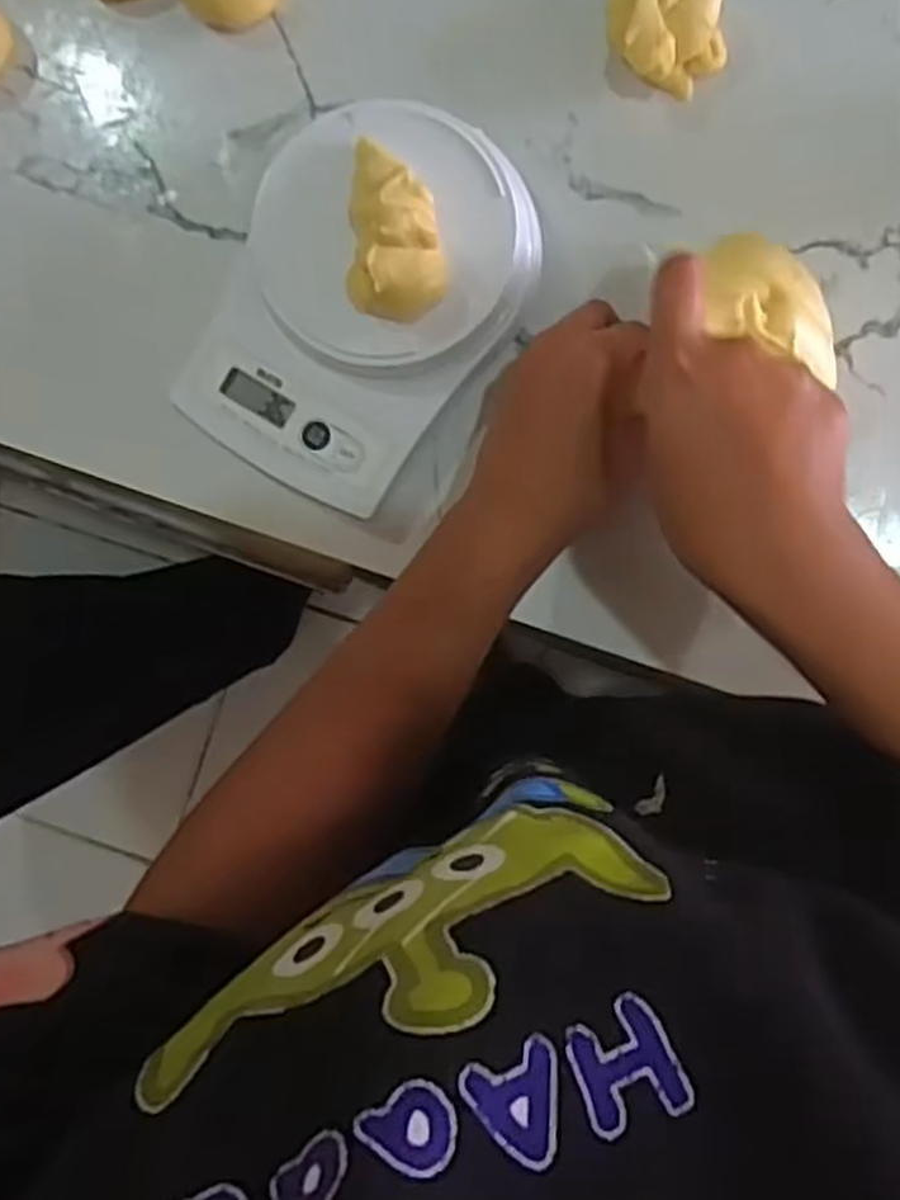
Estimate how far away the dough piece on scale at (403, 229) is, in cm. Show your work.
Endpoints: (383, 147), (379, 319)
Physical span ≈ 7.8 cm
Span in the image = √((383 − 379)² + (319 − 147)²) = 172 px
Focal length ≈ 960 px
Distance from the camera = focal length × physical span / span in the image = 960 × 7.8 / 172 = 43.5 cm
